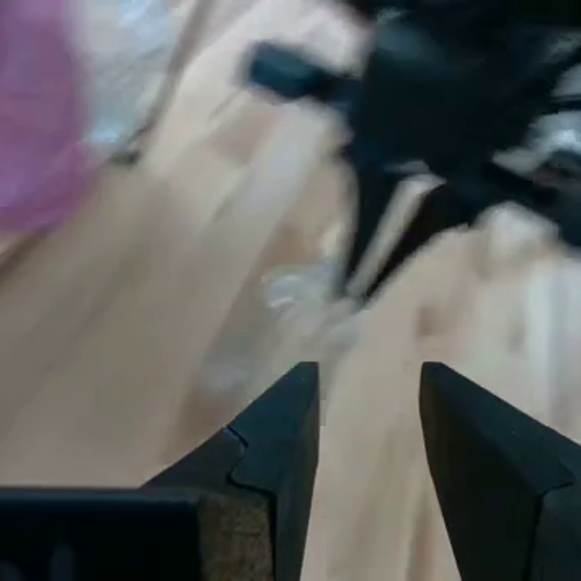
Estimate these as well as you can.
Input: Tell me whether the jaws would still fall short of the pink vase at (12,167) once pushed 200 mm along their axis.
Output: No.
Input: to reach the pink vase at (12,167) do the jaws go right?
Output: No.
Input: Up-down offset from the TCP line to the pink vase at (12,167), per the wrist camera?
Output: Up 31 mm.
